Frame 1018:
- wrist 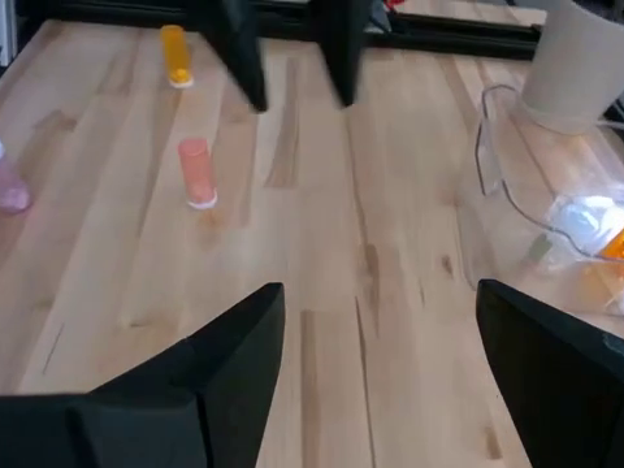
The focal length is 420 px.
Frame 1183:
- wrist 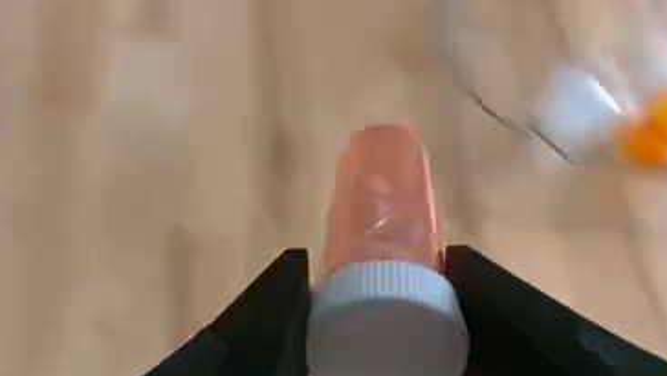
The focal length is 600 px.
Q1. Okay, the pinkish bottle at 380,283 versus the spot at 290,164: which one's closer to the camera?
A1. The pinkish bottle at 380,283

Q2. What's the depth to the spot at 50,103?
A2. 34.0 cm

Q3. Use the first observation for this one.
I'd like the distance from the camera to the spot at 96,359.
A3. 29.7 cm

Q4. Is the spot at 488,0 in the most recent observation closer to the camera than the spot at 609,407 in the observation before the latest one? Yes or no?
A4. No

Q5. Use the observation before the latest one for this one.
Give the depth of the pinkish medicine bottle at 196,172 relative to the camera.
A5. 35.6 cm

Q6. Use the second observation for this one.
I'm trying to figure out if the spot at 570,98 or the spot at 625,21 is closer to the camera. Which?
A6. The spot at 570,98

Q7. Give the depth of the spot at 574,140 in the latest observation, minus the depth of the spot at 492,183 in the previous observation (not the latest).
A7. -10.7 cm

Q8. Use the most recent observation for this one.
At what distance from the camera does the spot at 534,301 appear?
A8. 8.3 cm

